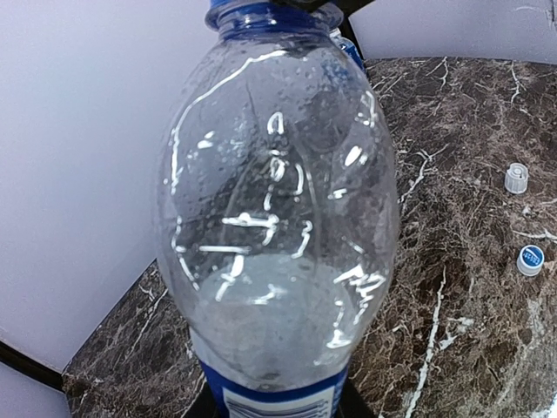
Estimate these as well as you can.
Centering the claw on the white cap @ x=517, y=173 means moving it 0.300 m to the right and 0.013 m up.
Depth-wise, along the approach, the white cap @ x=517, y=173 lies in front of the fingers by 0.214 m.
